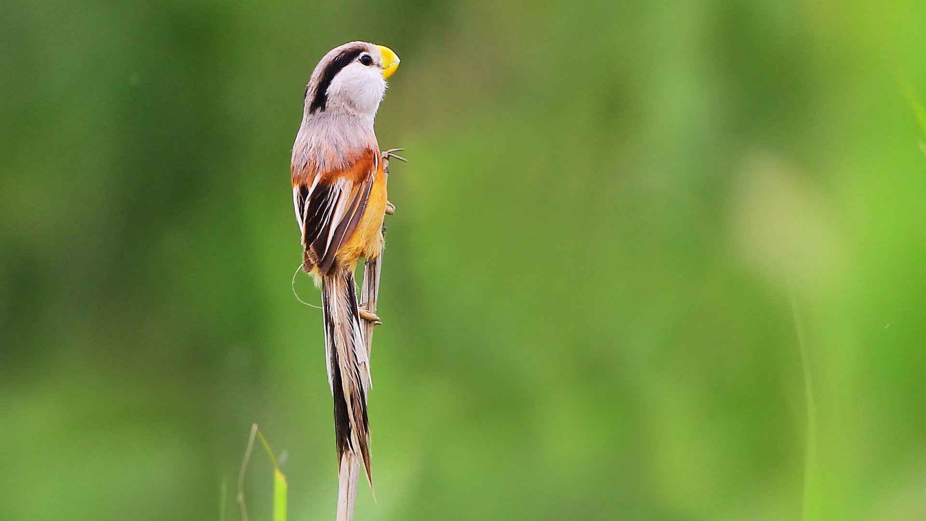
For the bird at [343, 219], is its width over 0.084m? (yes/no) No.
Longest side of the bird at [343, 219] — how long? Give it in m. 0.178m.
